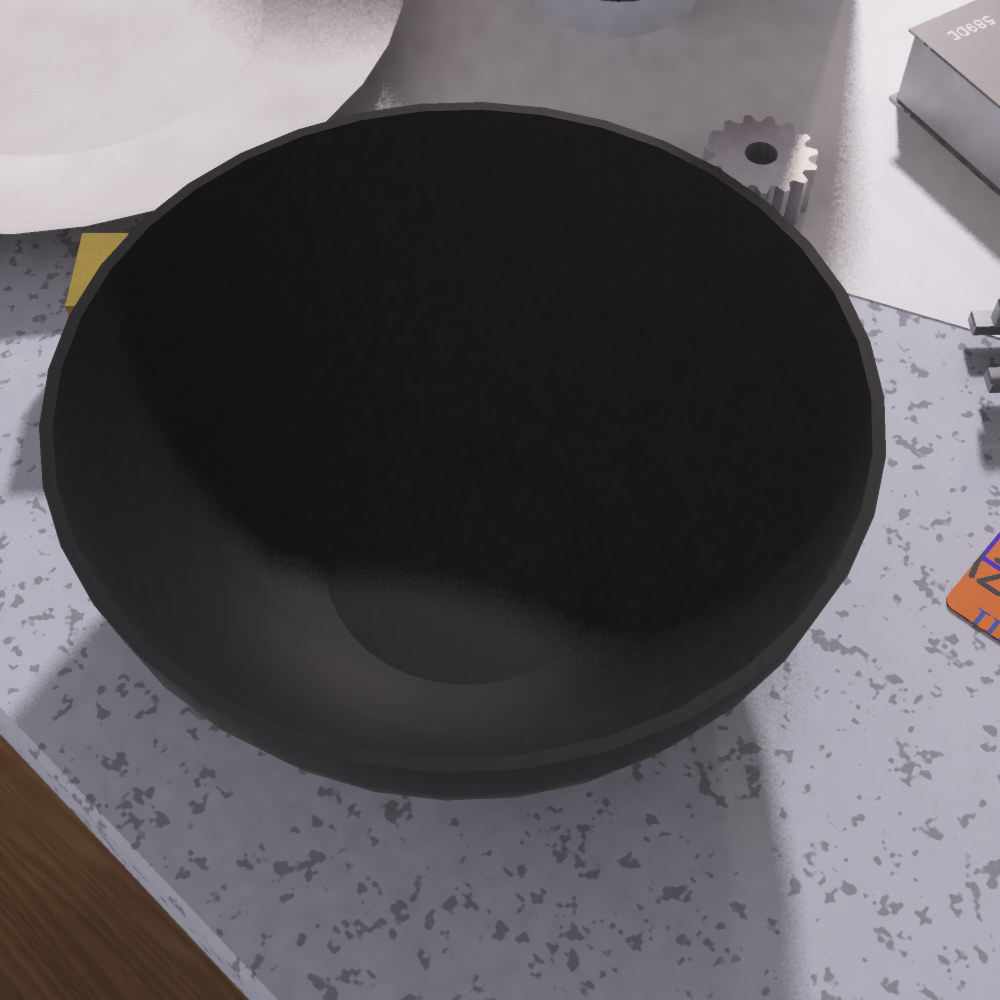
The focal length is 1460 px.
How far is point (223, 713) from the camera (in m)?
0.284
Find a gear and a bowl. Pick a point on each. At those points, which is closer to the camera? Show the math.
Gear: pixel (766, 162), depth ≈ 47.0 cm
Bowl: pixel (463, 446), depth ≈ 41.4 cm
Compare the depths: 41.4 < 47.0
Closer: bowl
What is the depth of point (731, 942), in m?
0.339
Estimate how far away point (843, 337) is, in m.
0.345
